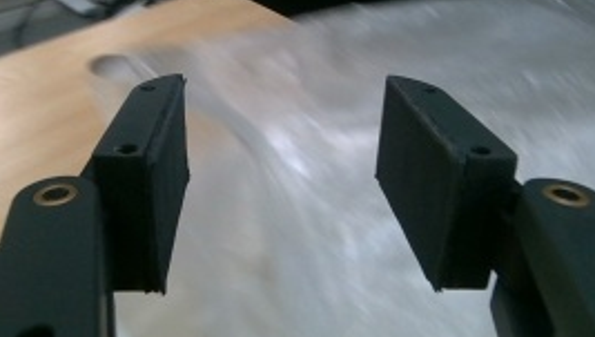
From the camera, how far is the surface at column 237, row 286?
about 13.1 inches
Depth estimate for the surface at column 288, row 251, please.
about 14.1 inches
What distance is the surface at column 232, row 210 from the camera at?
about 14.9 inches
